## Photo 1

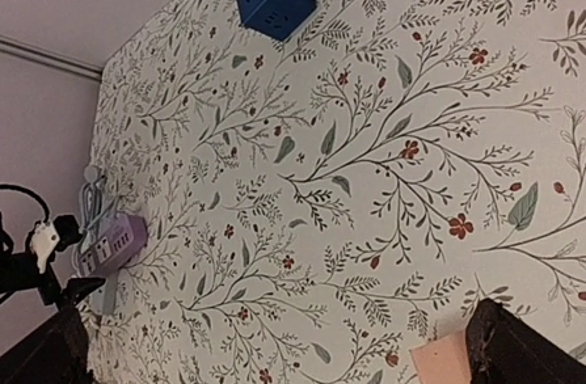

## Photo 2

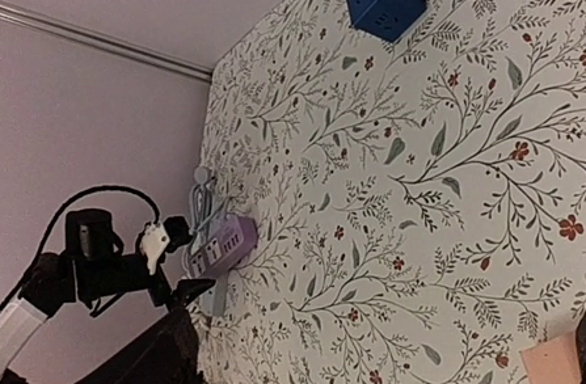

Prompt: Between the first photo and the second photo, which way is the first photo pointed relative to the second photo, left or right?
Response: right

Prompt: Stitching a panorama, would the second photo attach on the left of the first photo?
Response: yes

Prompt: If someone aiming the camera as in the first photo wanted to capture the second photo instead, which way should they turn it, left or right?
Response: left

